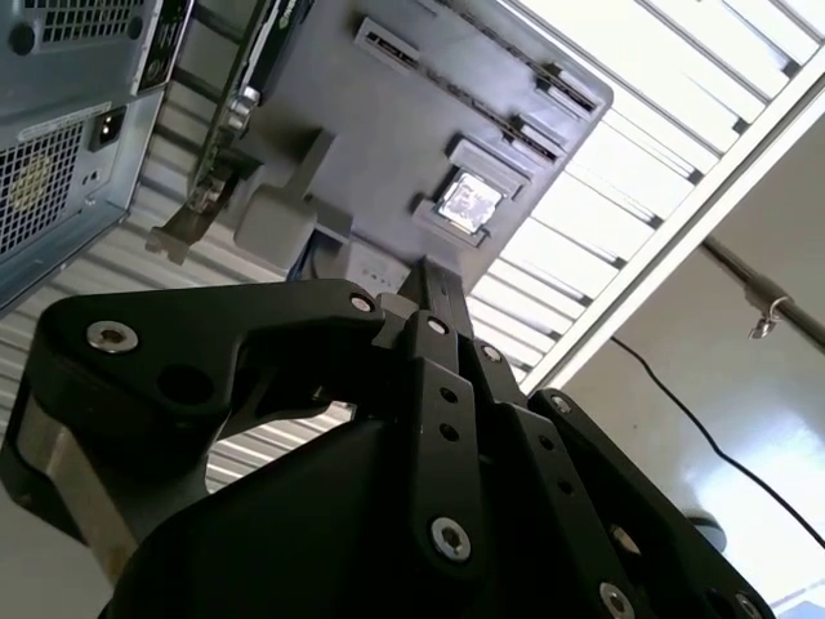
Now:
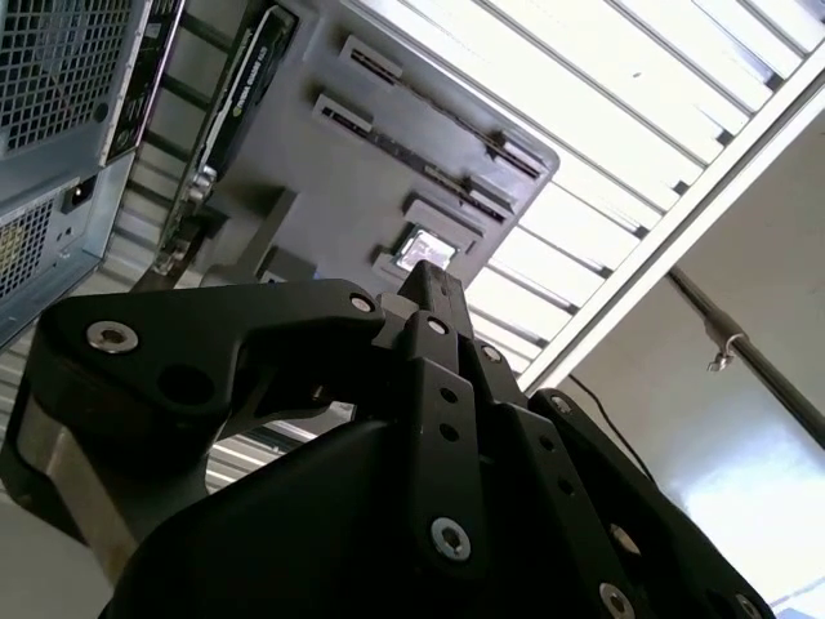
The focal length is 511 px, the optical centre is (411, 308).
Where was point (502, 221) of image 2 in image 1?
[553, 160]
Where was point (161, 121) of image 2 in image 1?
[191, 57]
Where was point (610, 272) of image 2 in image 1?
[660, 222]
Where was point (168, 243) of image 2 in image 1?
[204, 177]
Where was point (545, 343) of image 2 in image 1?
[589, 301]
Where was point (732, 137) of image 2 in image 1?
[799, 68]
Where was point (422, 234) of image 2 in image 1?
[466, 177]
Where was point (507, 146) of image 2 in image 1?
[562, 75]
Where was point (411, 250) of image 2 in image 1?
[455, 196]
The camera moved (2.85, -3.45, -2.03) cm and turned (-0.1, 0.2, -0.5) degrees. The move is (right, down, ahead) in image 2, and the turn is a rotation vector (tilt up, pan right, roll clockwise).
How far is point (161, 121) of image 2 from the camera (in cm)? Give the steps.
Same point in image 1: (191, 57)
Lens distortion: small
Corrected for the turn = (191, 57) rotated by (0.1, -0.2, 0.5) degrees = (191, 54)
Parallax in y = 54 − 121 = -67 px
Pixels from centre = 54 − 308 = -254 px
Depth = (focal length × move down − pixels from centre × move ahead) / parallax = (511 × (-3.45) − (-254) × (-2.03)) / (-67) = (-1762.95 − 515.62) / (-67) = -2278.57 / (-67) = 34.0 cm
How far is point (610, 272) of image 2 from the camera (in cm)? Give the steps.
Same point in image 1: (660, 222)
Lens distortion: small
Corrected for the turn = (660, 222) rotated by (0.1, -0.2, 0.5) degrees = (659, 223)
Parallax in x = 659 − 610 = 49 px
Pixels from centre = 659 − 411 = 248 px
Depth = (focal length × move right − pixels from centre × move ahead) / parallax = (511 × 2.85 − 248 × (-2.03)) / 49 = (1456.35 − (-503.44)) / 49 = 1959.79 / 49 = 40.0 cm
